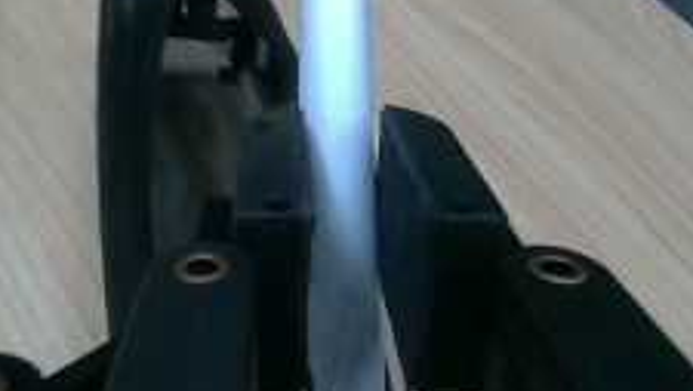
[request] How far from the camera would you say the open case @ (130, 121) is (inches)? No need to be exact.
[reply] 8 in
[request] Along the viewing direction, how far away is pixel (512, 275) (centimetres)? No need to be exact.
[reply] 7 cm
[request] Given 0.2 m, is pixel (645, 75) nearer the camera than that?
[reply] no
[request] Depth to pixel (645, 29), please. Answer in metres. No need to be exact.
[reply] 0.39 m
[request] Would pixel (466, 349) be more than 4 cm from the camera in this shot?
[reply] yes
